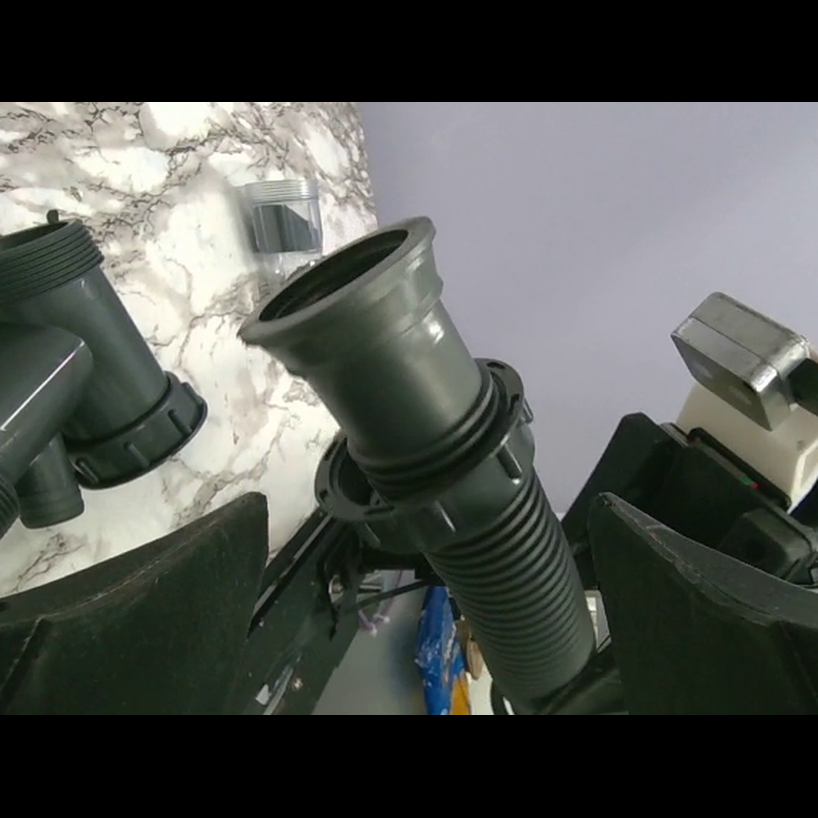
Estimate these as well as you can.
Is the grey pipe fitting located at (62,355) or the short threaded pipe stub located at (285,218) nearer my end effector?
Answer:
grey pipe fitting
